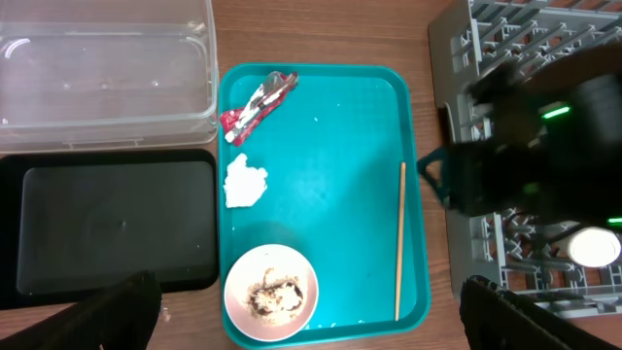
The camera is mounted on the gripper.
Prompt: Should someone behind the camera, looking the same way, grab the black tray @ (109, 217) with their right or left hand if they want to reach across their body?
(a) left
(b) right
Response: (b) right

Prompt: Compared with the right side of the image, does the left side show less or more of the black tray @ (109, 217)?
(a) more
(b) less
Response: (a) more

